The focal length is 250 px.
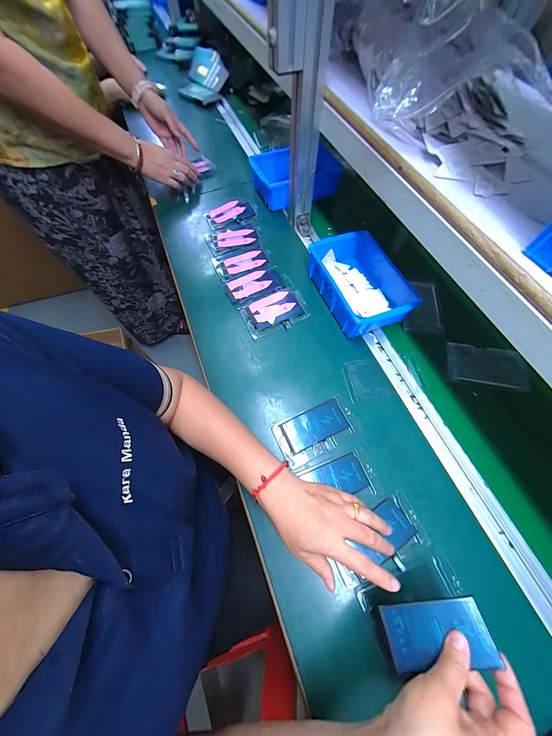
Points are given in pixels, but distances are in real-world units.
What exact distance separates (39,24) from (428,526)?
1.037m

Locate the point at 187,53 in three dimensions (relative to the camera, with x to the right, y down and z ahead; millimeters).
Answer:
(-326, -1158, 922)

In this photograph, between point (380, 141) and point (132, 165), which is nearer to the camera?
point (380, 141)

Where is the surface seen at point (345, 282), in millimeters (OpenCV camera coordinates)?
(141, -172, 504)

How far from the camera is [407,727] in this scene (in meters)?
0.205

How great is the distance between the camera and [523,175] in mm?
297

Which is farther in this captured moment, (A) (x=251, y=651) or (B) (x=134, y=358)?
(A) (x=251, y=651)

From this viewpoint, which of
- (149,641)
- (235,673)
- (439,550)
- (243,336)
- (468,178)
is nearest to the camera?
(149,641)

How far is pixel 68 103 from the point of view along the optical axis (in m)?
0.432

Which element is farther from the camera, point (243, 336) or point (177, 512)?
point (243, 336)

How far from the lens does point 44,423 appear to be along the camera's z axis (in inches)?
6.69

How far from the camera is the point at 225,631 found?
1.368 ft

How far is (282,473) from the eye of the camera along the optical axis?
0.312 m

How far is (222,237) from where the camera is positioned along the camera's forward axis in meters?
0.576

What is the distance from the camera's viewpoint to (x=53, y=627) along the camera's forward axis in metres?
0.152

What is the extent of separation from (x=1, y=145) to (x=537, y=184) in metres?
0.926

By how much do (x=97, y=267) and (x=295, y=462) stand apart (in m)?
0.880

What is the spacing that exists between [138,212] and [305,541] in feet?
3.377

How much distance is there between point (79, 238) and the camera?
70.6 centimetres

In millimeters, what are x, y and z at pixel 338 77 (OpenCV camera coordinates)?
(104, -488, 421)

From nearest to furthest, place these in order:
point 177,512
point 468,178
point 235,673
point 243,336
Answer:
point 177,512 < point 468,178 < point 243,336 < point 235,673

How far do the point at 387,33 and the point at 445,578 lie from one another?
2.396ft

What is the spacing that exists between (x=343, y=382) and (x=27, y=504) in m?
0.392
